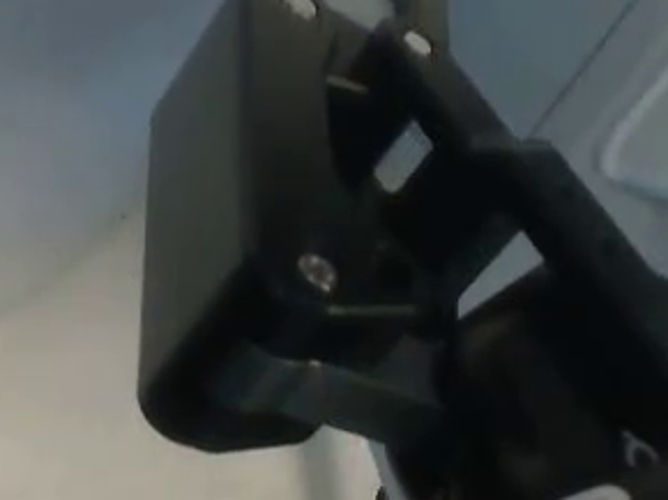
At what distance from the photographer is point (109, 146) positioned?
1.859ft

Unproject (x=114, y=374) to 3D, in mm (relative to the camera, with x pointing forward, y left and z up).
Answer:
(702, 109, -62)

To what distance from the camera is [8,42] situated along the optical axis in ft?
1.63

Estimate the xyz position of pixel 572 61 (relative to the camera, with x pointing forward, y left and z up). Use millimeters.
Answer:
(551, -94, 75)

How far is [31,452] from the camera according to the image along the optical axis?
714 mm

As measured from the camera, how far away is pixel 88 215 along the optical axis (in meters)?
0.59

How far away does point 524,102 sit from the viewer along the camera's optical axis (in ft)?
1.87

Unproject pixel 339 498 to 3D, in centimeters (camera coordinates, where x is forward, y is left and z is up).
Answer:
(96.3, -0.4, -17.1)

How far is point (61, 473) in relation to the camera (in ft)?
2.46

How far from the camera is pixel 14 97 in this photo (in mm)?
518

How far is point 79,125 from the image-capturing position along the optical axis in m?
0.55

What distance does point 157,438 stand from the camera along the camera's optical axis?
779 millimetres
